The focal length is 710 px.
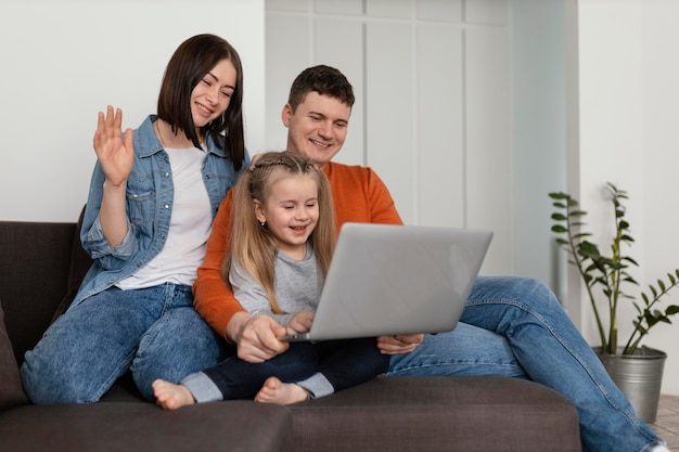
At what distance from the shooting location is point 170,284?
198 centimetres

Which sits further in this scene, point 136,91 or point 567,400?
point 136,91

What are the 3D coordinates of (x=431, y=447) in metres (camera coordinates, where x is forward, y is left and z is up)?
(1.49, -0.19, -0.47)

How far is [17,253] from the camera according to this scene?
2055 millimetres

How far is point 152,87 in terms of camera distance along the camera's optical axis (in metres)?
2.76

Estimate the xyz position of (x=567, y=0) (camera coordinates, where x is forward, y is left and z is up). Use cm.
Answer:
(348, -112, 111)

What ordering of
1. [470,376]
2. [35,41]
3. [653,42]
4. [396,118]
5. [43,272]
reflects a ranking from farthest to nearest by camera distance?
[396,118]
[653,42]
[35,41]
[43,272]
[470,376]

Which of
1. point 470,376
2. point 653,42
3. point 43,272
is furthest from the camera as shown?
point 653,42

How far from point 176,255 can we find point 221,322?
0.43 meters

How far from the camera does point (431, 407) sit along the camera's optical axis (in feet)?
4.93

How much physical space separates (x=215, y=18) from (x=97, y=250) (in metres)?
1.22

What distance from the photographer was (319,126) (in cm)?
214

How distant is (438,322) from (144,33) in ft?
5.86

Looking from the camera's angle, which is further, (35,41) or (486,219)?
(486,219)

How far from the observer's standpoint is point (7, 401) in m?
1.52

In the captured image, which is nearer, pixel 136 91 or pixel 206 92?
pixel 206 92

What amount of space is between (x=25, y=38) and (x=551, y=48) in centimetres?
308

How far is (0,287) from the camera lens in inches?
79.6

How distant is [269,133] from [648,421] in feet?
8.05

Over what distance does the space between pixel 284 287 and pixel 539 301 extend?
2.17ft

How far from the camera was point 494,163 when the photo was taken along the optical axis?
14.8 ft

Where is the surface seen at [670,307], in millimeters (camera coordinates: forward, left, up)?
(2969, -1387, -341)

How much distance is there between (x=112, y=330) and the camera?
5.75ft
